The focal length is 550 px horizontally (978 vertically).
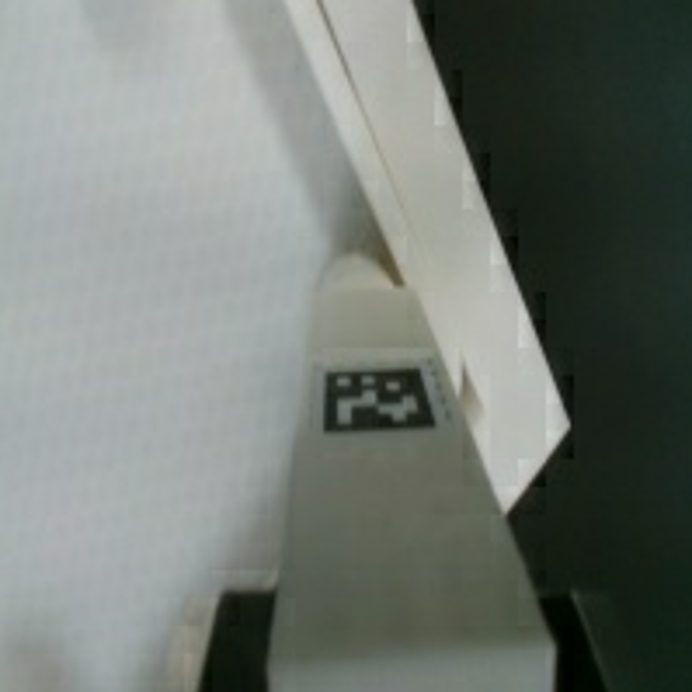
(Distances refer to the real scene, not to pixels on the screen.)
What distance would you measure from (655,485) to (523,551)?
0.173 feet

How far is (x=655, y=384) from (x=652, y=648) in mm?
61

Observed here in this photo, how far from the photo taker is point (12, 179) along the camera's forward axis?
0.175m

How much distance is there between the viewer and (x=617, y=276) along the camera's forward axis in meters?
0.198

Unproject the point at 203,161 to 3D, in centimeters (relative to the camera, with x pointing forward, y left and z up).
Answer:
(17.8, 4.6, 3.3)

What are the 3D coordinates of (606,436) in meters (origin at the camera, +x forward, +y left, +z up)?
(0.205, -0.098, -0.019)

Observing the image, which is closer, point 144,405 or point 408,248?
point 408,248

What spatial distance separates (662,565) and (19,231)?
240mm

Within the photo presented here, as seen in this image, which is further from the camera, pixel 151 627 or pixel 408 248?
pixel 151 627

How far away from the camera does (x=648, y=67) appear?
0.621 feet

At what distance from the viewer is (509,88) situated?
0.186 m

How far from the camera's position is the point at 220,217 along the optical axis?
7.12 inches

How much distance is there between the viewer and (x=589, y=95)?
18.9cm

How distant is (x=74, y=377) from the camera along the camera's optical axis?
184 mm

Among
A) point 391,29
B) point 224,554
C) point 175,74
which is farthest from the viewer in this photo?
point 224,554

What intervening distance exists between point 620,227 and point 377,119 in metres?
0.099

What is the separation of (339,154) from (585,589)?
0.134m

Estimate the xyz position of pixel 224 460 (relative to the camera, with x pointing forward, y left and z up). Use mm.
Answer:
(191, 42, -22)

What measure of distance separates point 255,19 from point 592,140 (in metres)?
0.117

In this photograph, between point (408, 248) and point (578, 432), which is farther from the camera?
point (578, 432)

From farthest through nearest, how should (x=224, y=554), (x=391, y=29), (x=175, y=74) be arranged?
1. (x=224, y=554)
2. (x=175, y=74)
3. (x=391, y=29)

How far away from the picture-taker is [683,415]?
206 mm

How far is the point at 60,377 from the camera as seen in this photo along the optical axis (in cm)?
18.4
